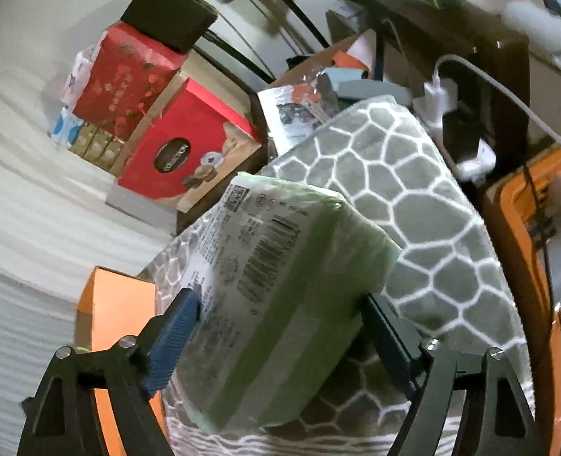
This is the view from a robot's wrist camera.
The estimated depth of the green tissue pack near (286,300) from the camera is 9.1 cm.
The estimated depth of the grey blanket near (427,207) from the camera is 13.5 cm.
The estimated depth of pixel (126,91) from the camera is 45.1 cm.
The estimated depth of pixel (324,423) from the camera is 12.3 cm.
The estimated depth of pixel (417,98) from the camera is 35.3 cm.
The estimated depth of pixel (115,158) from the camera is 60.7 cm.
